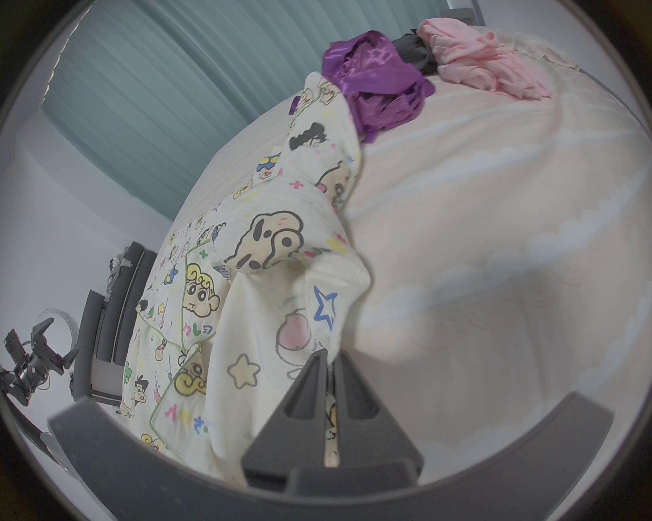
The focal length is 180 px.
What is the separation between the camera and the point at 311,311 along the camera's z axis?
10.1cm

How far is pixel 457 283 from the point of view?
7.1cm

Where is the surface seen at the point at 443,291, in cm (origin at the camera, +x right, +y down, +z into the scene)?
(5.5, 1.4, 7.3)

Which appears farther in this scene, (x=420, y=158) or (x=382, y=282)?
(x=420, y=158)

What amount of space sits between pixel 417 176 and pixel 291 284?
0.383 feet

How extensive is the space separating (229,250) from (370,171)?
12.7 cm

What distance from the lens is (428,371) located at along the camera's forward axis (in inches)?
2.38

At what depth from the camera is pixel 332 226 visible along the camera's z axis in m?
0.101

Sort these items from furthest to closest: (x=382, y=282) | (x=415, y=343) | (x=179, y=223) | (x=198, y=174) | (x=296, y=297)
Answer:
(x=198, y=174), (x=179, y=223), (x=296, y=297), (x=382, y=282), (x=415, y=343)

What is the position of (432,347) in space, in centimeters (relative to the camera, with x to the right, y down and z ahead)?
(4.6, 3.8, 6.4)

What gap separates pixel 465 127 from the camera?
10.9cm

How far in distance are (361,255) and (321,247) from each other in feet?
0.079

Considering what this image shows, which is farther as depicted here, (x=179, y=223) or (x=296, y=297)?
(x=179, y=223)

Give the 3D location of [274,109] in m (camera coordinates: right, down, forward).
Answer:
(-0.257, -0.766, 0.699)

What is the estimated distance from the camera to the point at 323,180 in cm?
11.8

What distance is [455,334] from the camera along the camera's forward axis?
0.203 feet

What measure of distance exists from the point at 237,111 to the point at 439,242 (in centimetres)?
157.9

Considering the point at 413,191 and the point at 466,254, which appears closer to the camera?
the point at 466,254

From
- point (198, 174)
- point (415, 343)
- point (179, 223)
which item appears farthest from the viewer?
point (198, 174)

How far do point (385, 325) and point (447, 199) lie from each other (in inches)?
3.30

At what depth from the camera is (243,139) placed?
599 millimetres

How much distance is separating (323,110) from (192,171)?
184.2cm

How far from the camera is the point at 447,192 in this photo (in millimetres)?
94
